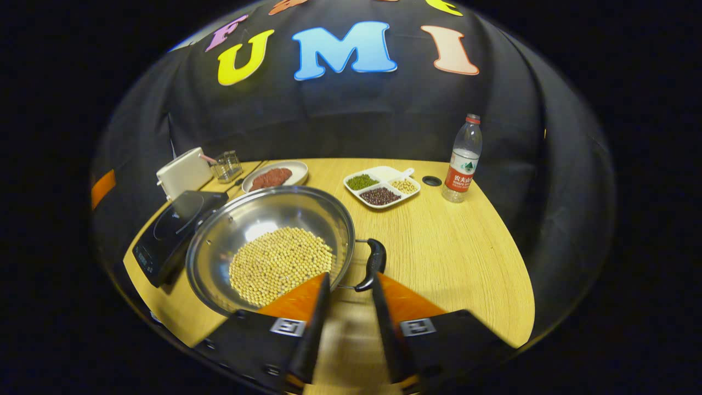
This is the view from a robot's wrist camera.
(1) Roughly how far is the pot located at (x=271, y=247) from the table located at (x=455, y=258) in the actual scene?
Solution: 12.3 inches.
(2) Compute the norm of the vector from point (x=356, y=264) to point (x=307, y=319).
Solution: 7.5 inches.
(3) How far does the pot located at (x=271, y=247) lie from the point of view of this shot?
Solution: 10.6 inches.
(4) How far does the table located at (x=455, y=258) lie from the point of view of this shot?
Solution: 9.6 inches.
